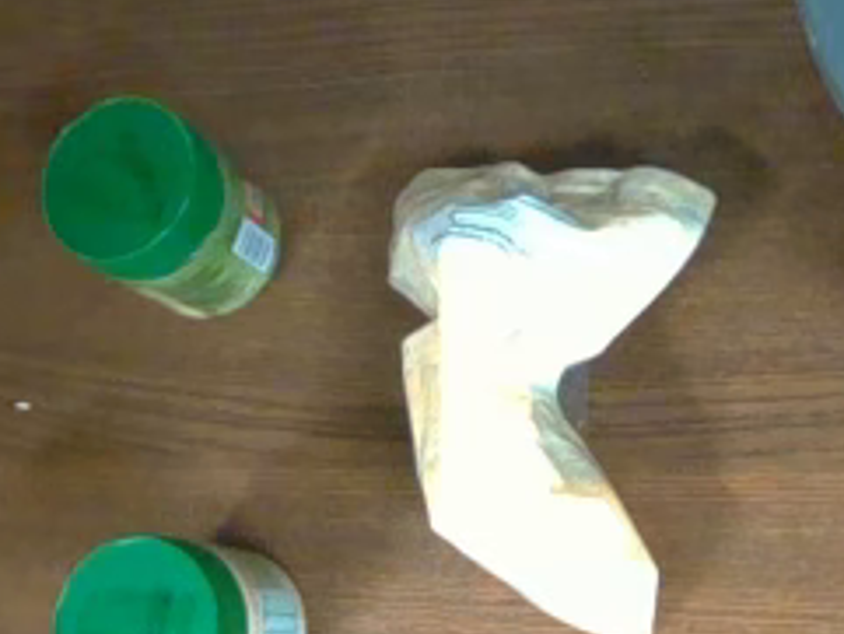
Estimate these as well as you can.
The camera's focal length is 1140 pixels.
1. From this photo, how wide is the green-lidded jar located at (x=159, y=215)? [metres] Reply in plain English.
About 0.061 m, judging by the image.
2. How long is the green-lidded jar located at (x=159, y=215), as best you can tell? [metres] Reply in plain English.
Roughly 0.098 m at its longest.
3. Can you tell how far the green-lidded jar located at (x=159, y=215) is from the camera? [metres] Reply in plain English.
Depth: 0.425 m.
